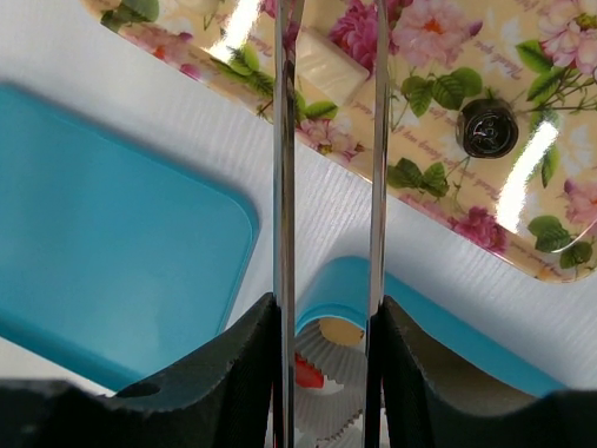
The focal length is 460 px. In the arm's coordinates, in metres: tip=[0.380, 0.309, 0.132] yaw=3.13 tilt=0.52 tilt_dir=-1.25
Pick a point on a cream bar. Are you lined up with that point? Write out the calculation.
Cream bar: pixel (329, 64)
Going straight down, the gripper lands at: (369, 204)
Gap right in the image ≈ -0.018 m
Gap up in the image ≈ 0.071 m
Image right, in the arm's axes = (cos(yaw), sin(yaw)) = (cos(3.13), sin(3.13)) = (-1.000, 0.012)
Image up, in the arm's axes = (-sin(yaw), cos(yaw)) = (-0.012, -1.000)
Move = gap right × image right + gap up × image up = -0.018 × (-1.000, 0.012) + 0.071 × (-0.012, -1.000) = (0.017, -0.071) m
Target = tip + move = (0.380, 0.309) + (0.017, -0.071) = (0.397, 0.238) m
Distance to move = √(0.017² + (-0.071)²) = 0.073 m
Lined up (within 0.02 m)? 0.073 ≥ 0.02, so no
